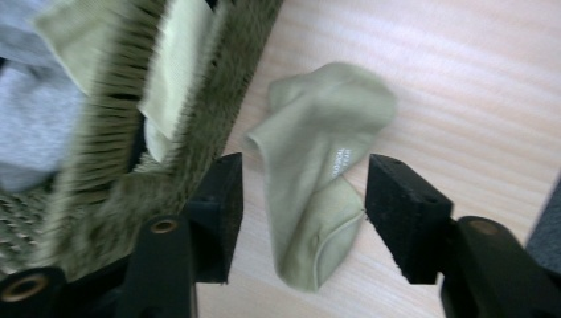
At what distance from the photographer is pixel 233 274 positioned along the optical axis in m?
0.204

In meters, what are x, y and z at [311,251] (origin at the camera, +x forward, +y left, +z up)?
(0.187, -0.021, -0.060)

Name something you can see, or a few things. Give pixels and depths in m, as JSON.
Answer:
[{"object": "pale green sock", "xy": [318, 172], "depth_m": 0.180}, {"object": "basket wall", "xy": [192, 125], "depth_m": 0.138}]

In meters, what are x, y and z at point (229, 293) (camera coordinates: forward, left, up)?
(0.206, 0.036, -0.097)

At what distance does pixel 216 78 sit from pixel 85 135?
70 millimetres

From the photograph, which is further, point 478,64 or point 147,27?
point 478,64

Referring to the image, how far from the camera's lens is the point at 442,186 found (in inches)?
6.98

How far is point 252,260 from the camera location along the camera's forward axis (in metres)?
0.201

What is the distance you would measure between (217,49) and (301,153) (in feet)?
0.236

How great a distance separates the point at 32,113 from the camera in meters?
0.185

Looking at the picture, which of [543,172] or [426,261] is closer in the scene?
[426,261]

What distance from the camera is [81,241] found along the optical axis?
0.321ft

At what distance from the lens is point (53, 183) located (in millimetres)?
211

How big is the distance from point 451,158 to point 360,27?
9.9cm

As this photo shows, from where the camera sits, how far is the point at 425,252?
0.074 metres

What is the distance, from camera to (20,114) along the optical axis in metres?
0.184

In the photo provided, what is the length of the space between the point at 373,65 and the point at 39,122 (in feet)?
0.716

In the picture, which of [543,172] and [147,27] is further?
[543,172]
